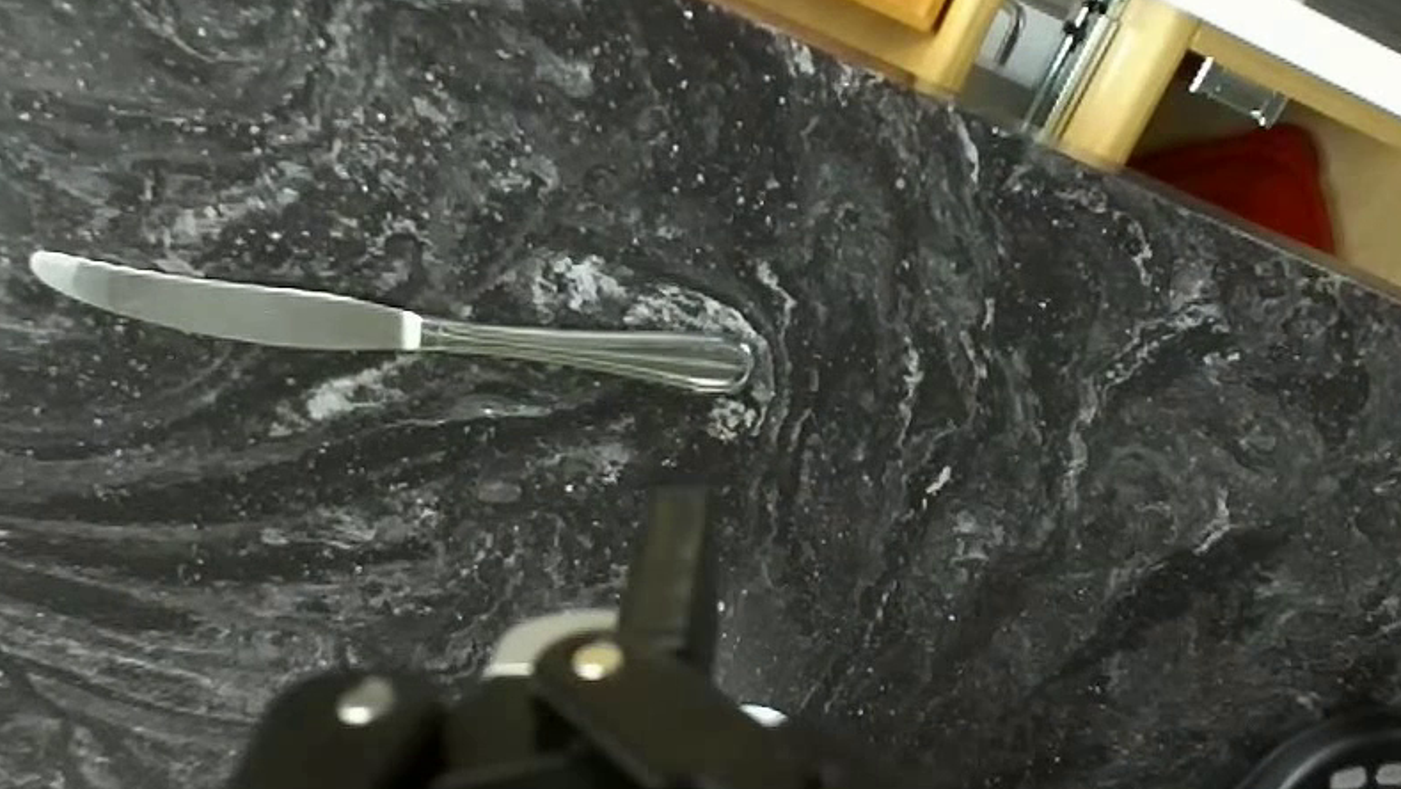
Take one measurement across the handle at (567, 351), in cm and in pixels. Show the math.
Physical size ≈ 11.0 cm
Edge pixels: (423, 340), (752, 367)
Apparent size = √((752 - 423)² + (367 - 340)²) = 330 px
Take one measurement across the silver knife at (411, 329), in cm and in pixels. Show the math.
Physical size ≈ 22.6 cm
Edge pixels: (45, 284), (750, 372)
Apparent size = √((750 - 45)² + (372 - 284)²) = 710 px
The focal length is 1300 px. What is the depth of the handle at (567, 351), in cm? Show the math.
Depth = focal length × physical size / apparent size = 1300 × 11.0 / 330 = 43.3 cm
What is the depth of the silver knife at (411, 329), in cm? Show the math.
Depth = focal length × physical size / apparent size = 1300 × 22.6 / 710 = 41.4 cm
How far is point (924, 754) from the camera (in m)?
0.56
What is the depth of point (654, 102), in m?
0.41
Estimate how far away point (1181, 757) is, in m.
0.58
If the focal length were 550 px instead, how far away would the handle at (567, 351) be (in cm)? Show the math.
Depth = focal length × physical size / apparent size = 550 × 11.0 / 330 = 18.3 cm
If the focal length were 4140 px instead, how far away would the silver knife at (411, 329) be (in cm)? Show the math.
Depth = focal length × physical size / apparent size = 4140 × 22.6 / 710 = 131.8 cm
